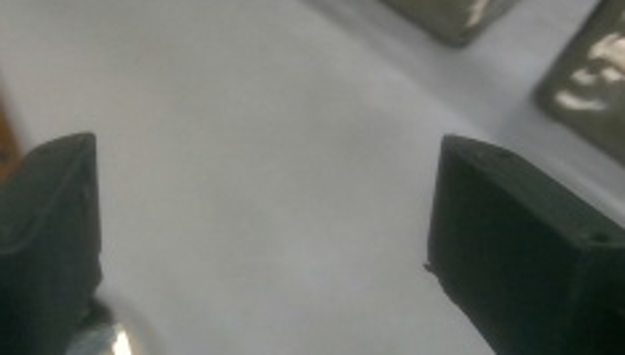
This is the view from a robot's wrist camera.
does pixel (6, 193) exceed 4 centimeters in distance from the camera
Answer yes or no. yes
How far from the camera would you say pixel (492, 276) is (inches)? 3.5
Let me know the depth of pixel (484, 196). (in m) 0.089
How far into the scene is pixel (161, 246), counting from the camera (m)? 0.186
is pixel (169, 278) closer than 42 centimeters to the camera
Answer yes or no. yes
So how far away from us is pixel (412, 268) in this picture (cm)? 19.8
